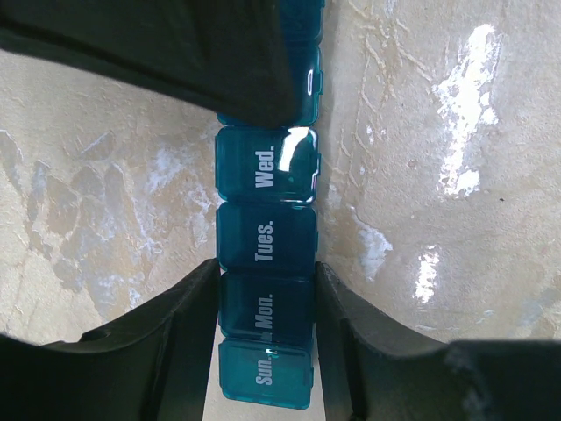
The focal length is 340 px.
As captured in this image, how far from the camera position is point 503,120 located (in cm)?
13.0

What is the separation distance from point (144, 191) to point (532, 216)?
0.169m

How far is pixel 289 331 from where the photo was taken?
135 millimetres

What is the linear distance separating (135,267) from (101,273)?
0.068 ft

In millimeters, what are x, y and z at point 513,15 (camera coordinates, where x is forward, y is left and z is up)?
(124, -83, 73)

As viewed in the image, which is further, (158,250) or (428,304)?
(158,250)

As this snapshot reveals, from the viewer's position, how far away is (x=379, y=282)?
149 mm

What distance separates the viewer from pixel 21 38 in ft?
0.207

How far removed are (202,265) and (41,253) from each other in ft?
0.358

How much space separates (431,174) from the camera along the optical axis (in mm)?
138

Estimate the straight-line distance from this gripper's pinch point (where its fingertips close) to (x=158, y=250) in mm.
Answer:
58

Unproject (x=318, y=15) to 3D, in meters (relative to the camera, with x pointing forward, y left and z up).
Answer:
(0.117, -0.011, 0.068)

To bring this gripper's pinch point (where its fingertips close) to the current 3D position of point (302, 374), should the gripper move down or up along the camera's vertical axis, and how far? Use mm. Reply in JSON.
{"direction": "down", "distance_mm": 40}

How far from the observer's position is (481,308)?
143mm

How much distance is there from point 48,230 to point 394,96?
0.182 meters

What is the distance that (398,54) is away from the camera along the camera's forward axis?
5.26 inches

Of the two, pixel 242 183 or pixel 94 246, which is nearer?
pixel 242 183

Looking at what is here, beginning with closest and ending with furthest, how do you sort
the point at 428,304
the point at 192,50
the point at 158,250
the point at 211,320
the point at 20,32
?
the point at 20,32 → the point at 192,50 → the point at 211,320 → the point at 428,304 → the point at 158,250

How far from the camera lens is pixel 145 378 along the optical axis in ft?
0.218

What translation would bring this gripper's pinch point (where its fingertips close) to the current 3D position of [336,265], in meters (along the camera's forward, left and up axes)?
(0.003, -0.030, 0.001)

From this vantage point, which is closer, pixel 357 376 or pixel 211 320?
pixel 357 376

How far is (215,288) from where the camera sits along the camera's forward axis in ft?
0.433

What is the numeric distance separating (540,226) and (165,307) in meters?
0.141

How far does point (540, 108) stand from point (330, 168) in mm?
82

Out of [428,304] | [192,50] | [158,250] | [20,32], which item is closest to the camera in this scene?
[20,32]

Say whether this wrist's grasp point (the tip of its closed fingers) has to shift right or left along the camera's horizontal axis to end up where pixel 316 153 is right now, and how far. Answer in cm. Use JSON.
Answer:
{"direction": "right", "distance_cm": 1.9}

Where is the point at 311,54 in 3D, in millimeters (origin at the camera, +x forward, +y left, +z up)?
(119, -9, 56)
